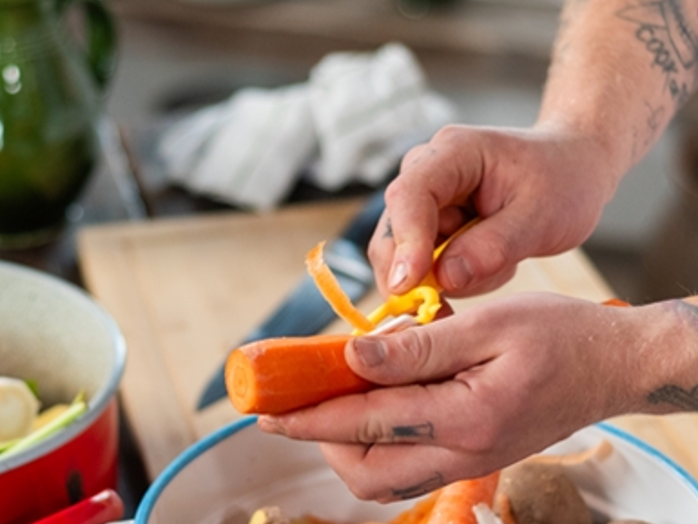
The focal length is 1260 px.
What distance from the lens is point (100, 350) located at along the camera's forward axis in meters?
1.05

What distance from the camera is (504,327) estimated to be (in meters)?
0.78

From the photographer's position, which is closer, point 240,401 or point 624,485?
point 240,401

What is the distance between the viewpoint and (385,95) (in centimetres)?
167

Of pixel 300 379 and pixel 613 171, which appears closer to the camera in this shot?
pixel 300 379

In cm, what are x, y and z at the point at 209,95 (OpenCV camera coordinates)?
(-24, -29, 217)

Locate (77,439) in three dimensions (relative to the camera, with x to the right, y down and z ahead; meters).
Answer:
(-0.20, 0.13, 0.92)

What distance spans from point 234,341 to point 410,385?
0.57 meters

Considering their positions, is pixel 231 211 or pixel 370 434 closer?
pixel 370 434

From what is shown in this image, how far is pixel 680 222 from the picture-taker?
279cm

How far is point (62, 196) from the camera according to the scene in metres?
1.45

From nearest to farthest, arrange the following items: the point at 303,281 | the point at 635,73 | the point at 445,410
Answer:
the point at 445,410 < the point at 635,73 < the point at 303,281

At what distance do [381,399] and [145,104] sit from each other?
8.60 feet

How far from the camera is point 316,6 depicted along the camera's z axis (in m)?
3.07

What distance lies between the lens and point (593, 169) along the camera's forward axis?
1.07 m

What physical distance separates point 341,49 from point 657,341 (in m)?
2.29

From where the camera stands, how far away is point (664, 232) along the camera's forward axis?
9.54ft

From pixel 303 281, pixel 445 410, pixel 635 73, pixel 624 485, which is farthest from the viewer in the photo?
pixel 303 281

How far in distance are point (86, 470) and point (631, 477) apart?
405 mm

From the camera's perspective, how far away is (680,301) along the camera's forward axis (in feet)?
2.82

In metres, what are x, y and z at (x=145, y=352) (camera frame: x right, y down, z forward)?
(-0.21, 0.09, 1.29)

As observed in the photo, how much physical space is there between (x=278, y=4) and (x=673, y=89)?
204 centimetres

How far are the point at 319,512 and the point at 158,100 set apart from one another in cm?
235
